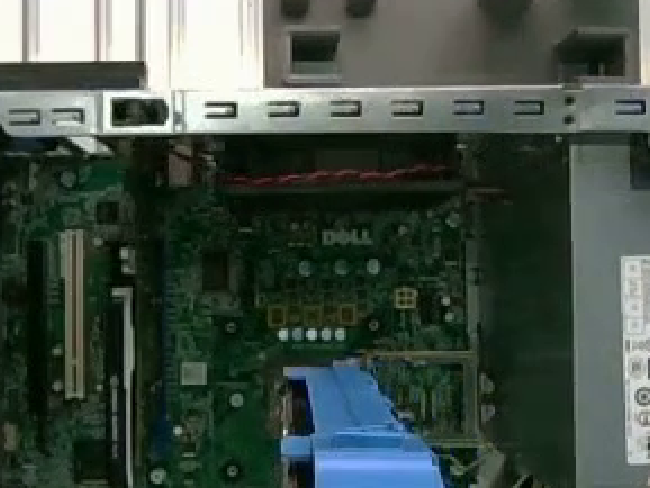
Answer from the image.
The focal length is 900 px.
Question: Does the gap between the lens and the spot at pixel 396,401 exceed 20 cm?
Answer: yes

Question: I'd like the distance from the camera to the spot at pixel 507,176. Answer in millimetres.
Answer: ~414 mm

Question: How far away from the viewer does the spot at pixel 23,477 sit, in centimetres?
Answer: ~45.6 cm

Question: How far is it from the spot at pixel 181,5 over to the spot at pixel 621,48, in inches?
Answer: ~9.3 in

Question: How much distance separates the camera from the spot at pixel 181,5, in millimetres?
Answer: ~492 mm

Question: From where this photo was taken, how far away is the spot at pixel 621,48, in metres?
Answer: ~0.463 m

